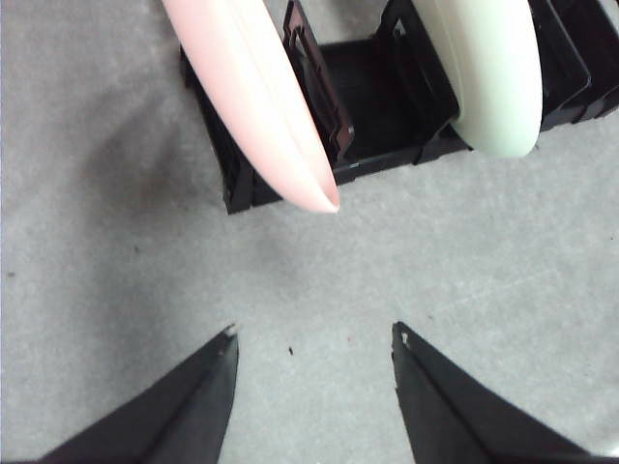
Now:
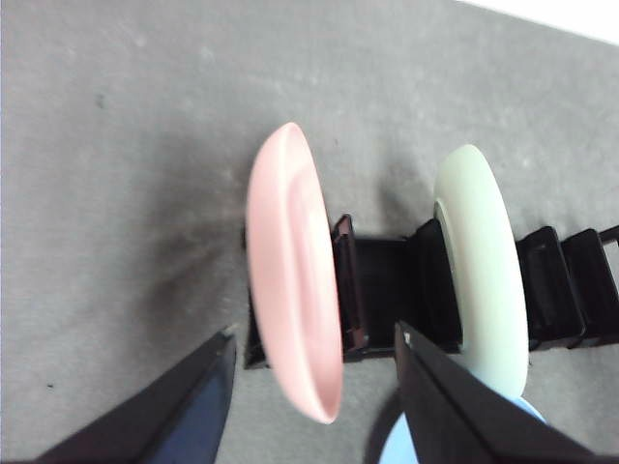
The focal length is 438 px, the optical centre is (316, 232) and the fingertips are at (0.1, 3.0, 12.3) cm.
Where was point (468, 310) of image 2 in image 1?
[465, 66]
